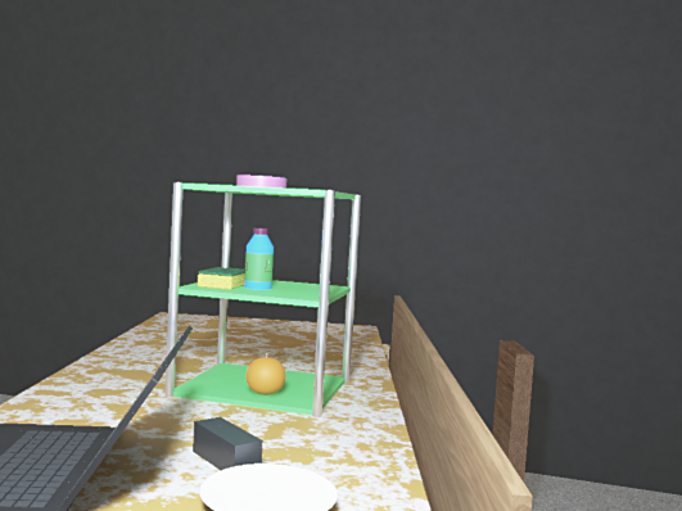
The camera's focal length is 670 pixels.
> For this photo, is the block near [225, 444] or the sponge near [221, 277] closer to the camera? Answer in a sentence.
That's the block.
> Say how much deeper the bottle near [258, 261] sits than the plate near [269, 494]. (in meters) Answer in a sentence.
Depth difference is 0.47m.
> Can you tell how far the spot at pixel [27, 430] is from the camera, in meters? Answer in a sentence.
Its depth is about 1.05m.
